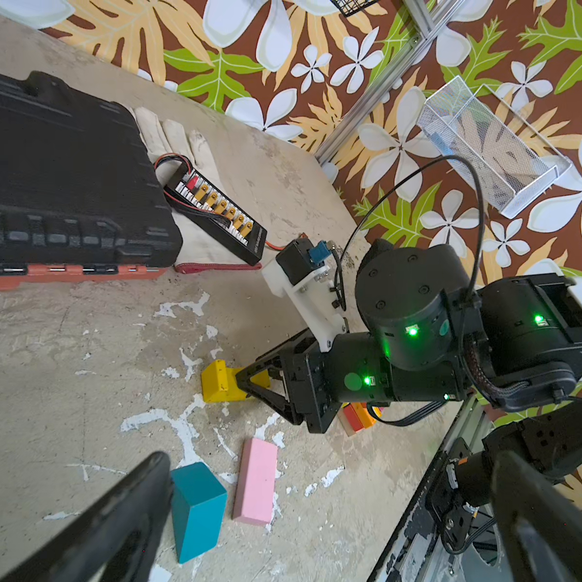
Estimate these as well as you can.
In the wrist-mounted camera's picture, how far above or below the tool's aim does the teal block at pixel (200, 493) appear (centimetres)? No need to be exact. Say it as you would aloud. Fifteen centimetres down.
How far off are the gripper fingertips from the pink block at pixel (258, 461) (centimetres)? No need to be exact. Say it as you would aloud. Twenty-three centimetres.
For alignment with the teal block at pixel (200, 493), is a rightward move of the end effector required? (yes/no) No.
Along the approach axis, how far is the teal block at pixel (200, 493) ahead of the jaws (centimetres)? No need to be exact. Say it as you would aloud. Nine centimetres.
